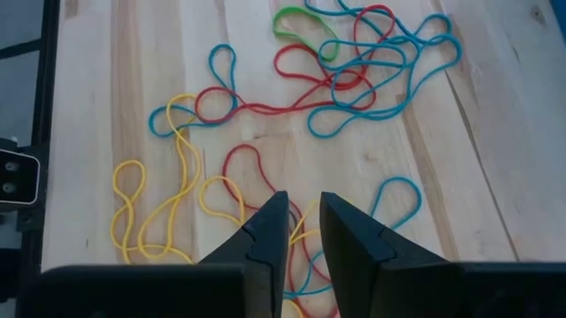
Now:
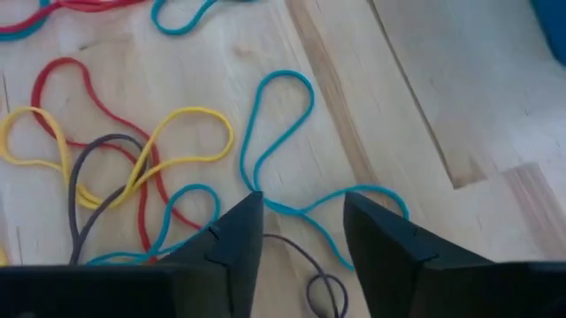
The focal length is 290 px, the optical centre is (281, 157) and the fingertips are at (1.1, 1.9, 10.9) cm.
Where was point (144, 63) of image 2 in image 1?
[299, 155]
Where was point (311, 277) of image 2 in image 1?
out of view
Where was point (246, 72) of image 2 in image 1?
[371, 174]
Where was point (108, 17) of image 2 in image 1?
[276, 118]
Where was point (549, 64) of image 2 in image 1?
out of view
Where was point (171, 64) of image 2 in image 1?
[318, 159]
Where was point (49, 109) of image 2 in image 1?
[232, 178]
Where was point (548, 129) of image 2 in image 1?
out of view
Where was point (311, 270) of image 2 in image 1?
out of view
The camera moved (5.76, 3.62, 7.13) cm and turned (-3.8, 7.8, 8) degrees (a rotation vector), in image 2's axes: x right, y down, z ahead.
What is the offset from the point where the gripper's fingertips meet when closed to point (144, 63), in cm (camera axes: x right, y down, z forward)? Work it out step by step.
Same point in image 1: (299, 155)
Lens distortion: small
Without the rotation = (299, 155) rotated by (3.8, -7.8, -8) degrees = (258, 136)
Parallax in x = 258 - 144 = 114 px
Pixels from centre = 258 - 281 = -23 px
Depth = (focal length * move right - pixels from centre * move ahead) / parallax = (290 * 5.76 - (-23) * 7.13) / 114 = (1670.4 - (-163.99)) / 114 = 1834.39 / 114 = 16.1 cm
Right of the camera = (x - centre x) * depth / focal length = (144 - 281) * 16.1 / 290 = -7.6 cm
Down from the camera = (y - centre y) * depth / focal length = (63 - 157) * 16.1 / 290 = -5.2 cm
From the fingertips = (right, down, depth) - fingertips = (-7.6, -5.2, 16.1) - (1.1, 1.9, 10.9) = (-8.7, -7.1, 5.2) cm
Between the fingers? no
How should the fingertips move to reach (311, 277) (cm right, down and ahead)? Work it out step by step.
Same point in image 1: out of view, so can't triangulate
Estimated depth ≈ 13.6 cm
Right of the camera = (x - centre x) * depth / focal length = (311 - 281) * 13.6 / 290 = 1.4 cm
Down from the camera = (y - centre y) * depth / focal length = (277 - 157) * 13.6 / 290 = 5.6 cm
From the fingertips = (right, down, depth) - fingertips = (1.4, 5.6, 13.6) - (1.1, 1.9, 10.9) = (0.3, 3.7, 2.7) cm
Between the fingers? no
